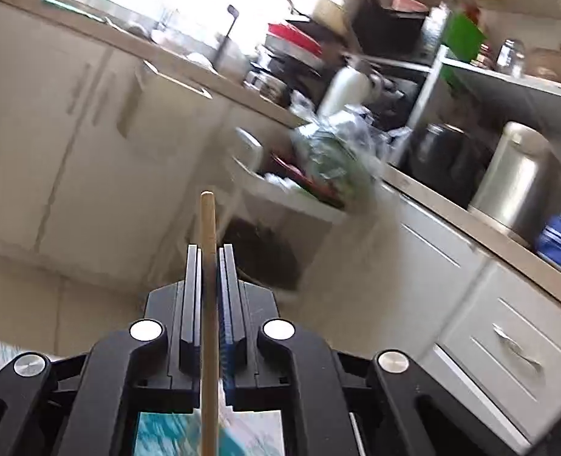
Which has more distance from the camera: the spot at <153, 363> or the spot at <46, 100>? Tell me briefly.
The spot at <46, 100>.

Is the spot at <282, 289> set back farther from the camera than the spot at <356, 388>?
Yes

What's the z-distance of the spot at <504, 172> from the camera? Tell me briefly.
About 902 millimeters.

What depth would a depth sensor at the camera report for the spot at <47, 222>? Tell me briefly.
932 millimeters from the camera.

I want to know how far the spot at <82, 294> is from the camera. Tell me briefly.
I'd say 1060 millimeters.

